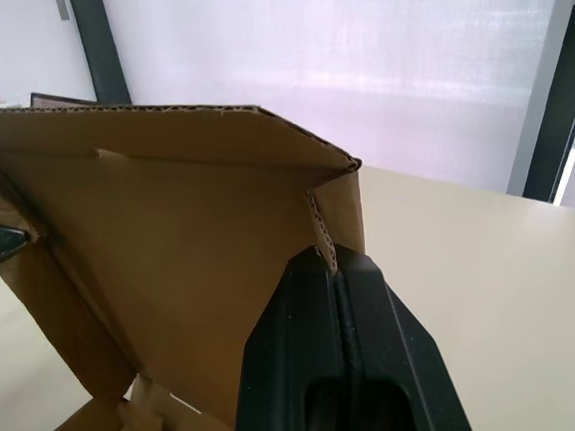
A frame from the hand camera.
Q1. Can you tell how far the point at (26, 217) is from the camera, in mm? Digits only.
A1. 174

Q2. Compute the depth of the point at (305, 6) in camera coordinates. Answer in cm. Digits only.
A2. 80.5

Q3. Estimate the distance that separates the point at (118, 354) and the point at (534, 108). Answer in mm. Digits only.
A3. 705

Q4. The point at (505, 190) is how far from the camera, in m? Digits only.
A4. 0.737

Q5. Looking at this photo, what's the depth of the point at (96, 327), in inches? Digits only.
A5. 8.9

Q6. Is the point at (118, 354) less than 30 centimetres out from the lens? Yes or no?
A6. yes

